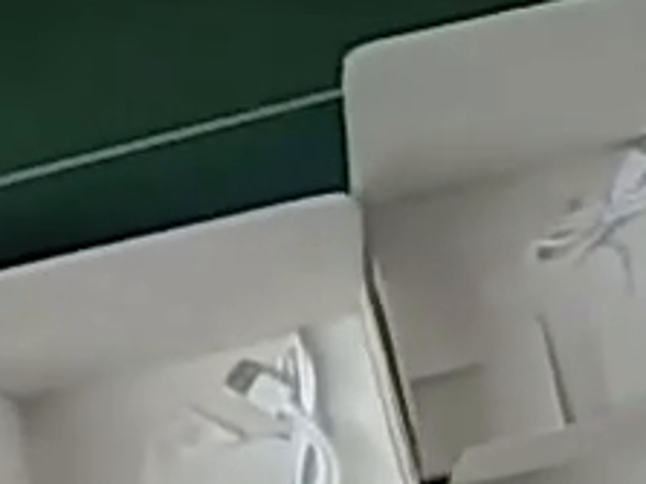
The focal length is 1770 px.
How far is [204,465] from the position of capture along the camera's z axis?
0.69m

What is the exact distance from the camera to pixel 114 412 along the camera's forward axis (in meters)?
0.69

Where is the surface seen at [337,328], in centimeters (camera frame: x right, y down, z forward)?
(0.6, 3.4, 70.2)

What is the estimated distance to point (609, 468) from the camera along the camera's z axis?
0.68m

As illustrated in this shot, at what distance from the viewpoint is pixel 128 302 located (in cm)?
68.9

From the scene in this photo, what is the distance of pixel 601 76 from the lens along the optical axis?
0.72 metres

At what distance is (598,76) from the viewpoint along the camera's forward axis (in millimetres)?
717

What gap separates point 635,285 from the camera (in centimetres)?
69.9

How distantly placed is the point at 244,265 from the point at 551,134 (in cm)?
13.4

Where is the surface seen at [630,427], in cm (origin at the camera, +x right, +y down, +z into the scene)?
(12.0, 7.2, 68.3)

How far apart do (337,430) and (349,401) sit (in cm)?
1.2

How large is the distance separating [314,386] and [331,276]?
0.149 ft

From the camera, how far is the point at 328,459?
0.68 metres

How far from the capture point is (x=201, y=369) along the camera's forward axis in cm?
69.8

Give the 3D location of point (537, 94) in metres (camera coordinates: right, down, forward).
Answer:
(0.087, -0.060, 0.720)
